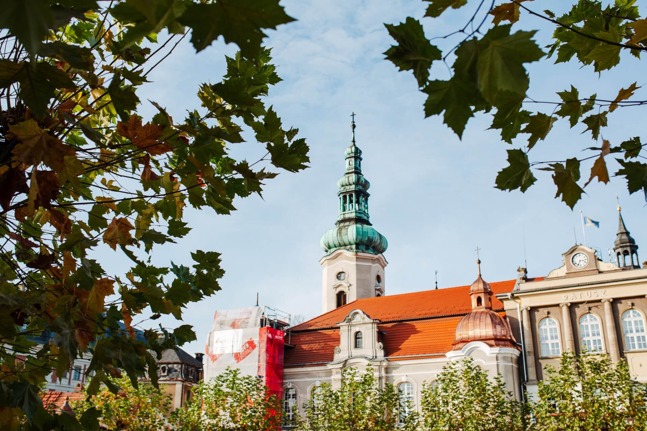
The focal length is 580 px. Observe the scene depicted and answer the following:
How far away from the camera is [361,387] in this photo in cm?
2336

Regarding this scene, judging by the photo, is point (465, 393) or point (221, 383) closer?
point (465, 393)

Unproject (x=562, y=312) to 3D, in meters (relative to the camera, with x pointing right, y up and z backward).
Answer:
(10.91, -4.42, -26.59)

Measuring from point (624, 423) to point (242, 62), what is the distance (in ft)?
62.6

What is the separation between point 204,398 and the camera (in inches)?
1017

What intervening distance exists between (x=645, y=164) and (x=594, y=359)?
19.2m

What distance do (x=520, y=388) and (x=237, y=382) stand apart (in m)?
13.7

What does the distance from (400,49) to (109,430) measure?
6.74 meters

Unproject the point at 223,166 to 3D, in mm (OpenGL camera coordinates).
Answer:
(-782, 380, -4547)

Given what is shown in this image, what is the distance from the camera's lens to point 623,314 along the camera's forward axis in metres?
25.5

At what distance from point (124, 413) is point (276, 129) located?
2548cm

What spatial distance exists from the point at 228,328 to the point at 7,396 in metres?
32.3

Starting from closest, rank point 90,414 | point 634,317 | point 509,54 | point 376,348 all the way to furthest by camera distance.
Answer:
point 509,54
point 90,414
point 634,317
point 376,348

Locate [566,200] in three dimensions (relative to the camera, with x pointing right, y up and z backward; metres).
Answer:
(1.19, 0.07, -2.85)

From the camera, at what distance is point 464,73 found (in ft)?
6.41

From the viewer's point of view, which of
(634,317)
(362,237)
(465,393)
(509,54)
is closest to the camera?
(509,54)

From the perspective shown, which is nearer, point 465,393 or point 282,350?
point 465,393

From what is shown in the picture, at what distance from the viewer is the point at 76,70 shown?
3295mm

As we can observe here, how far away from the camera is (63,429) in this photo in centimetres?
349

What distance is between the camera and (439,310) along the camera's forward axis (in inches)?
1297

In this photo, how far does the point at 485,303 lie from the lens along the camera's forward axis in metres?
29.4

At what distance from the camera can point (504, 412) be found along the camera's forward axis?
66.2 feet
